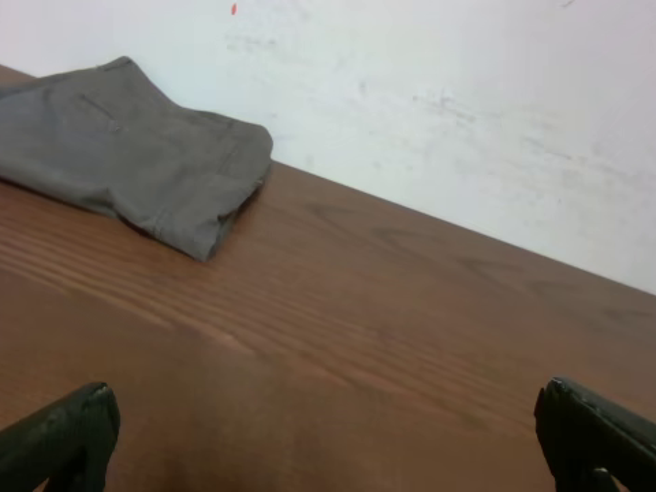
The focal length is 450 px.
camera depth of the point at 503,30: 497 millimeters
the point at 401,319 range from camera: 407 millimeters
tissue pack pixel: Tissue pack not visible
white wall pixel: 503,96
